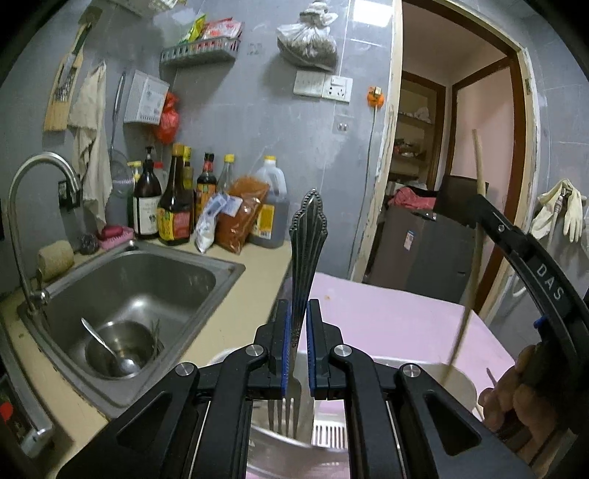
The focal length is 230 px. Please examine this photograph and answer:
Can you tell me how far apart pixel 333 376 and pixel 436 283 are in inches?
51.54

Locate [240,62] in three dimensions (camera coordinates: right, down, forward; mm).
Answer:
(-182, -611, 540)

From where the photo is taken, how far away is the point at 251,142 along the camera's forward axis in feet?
2.078

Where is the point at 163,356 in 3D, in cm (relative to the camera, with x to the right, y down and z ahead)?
(-17.0, 13.7, 23.0)

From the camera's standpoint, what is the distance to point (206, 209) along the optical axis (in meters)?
0.556

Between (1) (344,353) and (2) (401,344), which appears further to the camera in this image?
(2) (401,344)

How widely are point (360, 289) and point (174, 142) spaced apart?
75.3 cm

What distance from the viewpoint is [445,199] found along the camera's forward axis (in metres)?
1.328

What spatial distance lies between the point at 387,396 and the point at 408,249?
121.5 centimetres

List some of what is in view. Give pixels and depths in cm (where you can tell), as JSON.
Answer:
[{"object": "metal bowl", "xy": [121, 350], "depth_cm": 34.6}, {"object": "metal utensil holder", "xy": [279, 453]}, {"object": "wooden stick", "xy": [476, 259], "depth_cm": 12.6}, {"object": "steel sink", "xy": [147, 280], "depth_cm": 49.8}, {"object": "pink tabletop", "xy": [386, 317], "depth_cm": 39.5}, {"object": "faucet", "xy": [46, 156]}]

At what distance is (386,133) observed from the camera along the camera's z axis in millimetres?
590

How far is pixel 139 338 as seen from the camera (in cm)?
37.7

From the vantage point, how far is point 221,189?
649 millimetres

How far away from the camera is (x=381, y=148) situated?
607 millimetres

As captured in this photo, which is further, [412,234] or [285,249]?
[412,234]

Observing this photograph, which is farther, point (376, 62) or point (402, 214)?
point (402, 214)

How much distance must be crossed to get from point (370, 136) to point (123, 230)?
78.7cm

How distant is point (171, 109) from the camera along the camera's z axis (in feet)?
1.804
